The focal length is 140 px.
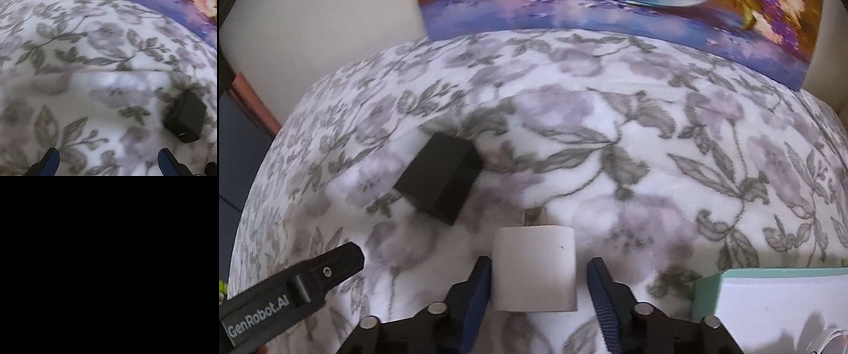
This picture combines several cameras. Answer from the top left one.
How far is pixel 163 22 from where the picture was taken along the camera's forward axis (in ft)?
0.86

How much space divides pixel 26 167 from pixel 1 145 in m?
0.04

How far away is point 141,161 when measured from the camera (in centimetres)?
12.9

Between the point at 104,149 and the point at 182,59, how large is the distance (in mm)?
192

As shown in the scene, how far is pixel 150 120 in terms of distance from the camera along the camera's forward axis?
0.15 m

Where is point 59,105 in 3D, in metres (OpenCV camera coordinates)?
(-0.054, 0.018, 0.146)

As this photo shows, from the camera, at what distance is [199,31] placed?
0.867ft

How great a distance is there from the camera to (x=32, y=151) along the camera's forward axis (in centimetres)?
11.7

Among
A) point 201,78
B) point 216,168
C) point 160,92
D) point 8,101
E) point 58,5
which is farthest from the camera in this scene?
point 58,5

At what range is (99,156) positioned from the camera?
12.6 cm

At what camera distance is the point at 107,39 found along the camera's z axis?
0.21 meters

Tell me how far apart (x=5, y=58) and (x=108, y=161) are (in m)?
0.20

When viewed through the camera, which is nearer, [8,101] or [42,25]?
[8,101]

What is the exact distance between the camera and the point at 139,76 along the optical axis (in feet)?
0.53

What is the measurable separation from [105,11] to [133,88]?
177mm

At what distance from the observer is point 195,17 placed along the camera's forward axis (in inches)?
9.75

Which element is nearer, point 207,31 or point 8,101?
point 8,101

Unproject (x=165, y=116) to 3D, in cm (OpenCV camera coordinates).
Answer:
(6.9, 3.3, 15.8)

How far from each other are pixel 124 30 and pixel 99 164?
0.676 ft

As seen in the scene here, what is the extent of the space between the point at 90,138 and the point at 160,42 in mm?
194

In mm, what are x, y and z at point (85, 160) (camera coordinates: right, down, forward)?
(-23, 70, 122)

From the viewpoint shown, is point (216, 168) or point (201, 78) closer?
point (216, 168)

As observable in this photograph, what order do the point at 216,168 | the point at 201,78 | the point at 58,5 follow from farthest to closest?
the point at 58,5, the point at 201,78, the point at 216,168
